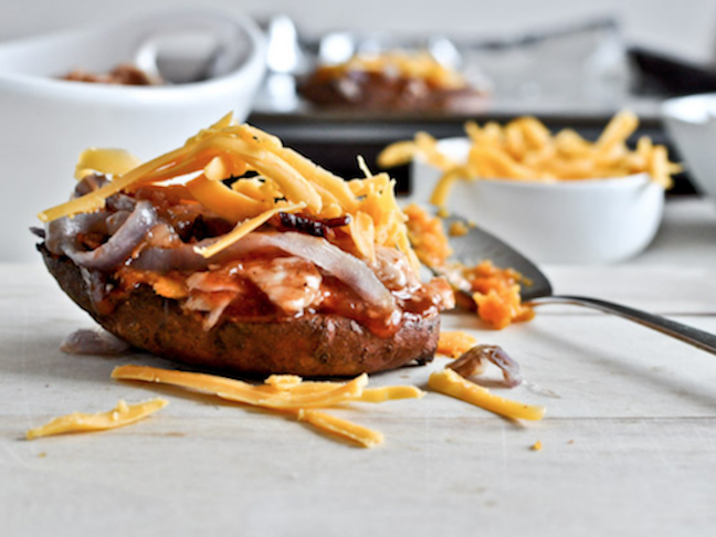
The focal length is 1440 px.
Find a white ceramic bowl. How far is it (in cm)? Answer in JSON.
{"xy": [554, 211], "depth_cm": 56.7}
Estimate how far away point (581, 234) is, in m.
0.573
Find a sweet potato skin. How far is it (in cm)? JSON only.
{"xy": [252, 338], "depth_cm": 36.6}
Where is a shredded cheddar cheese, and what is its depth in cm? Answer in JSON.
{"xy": [251, 193], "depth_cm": 38.3}
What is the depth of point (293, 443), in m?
0.342
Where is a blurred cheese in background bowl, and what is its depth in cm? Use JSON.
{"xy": [537, 190], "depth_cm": 56.4}
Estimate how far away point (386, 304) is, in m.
0.370
